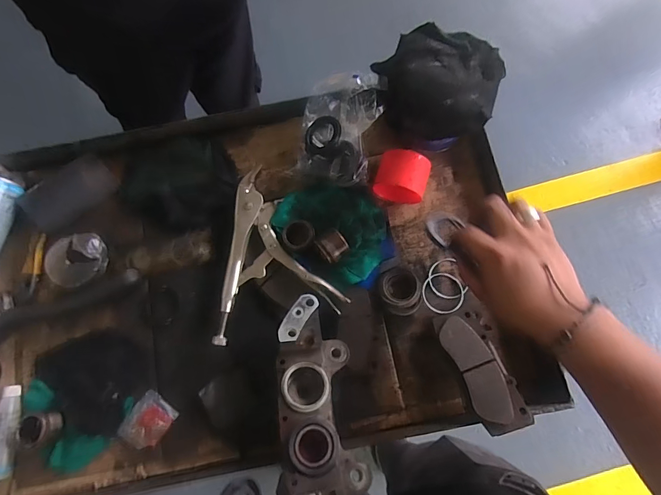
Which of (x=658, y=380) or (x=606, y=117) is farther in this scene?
(x=606, y=117)

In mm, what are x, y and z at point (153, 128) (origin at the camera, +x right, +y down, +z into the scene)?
(-259, -174, 558)

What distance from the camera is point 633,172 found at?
138.3cm

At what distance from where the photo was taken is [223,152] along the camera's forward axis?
55.4 cm

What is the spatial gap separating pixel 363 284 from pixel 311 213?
119mm

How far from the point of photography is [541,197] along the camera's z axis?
53.43 inches

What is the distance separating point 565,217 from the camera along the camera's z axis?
4.276 feet

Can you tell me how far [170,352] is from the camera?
49.1cm

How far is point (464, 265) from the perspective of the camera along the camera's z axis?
1.304ft

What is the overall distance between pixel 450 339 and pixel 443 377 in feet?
0.167

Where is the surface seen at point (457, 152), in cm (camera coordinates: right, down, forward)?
(17.7, -13.4, 53.4)

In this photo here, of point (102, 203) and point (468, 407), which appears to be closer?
point (468, 407)

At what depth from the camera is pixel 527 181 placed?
1421 millimetres

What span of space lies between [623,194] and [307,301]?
140.9 cm

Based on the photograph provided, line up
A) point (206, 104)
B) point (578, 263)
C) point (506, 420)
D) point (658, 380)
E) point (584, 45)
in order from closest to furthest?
point (658, 380)
point (506, 420)
point (206, 104)
point (578, 263)
point (584, 45)

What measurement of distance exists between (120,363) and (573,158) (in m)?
1.555

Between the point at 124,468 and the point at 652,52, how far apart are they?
6.879 feet

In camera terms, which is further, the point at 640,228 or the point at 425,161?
the point at 640,228

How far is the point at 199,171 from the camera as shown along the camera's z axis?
538mm

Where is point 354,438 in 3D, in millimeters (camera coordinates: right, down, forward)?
(30, 236, 471)

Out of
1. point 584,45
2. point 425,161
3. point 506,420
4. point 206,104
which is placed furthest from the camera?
point 584,45

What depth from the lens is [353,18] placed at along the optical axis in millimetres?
1606

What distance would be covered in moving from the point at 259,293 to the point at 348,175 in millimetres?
192
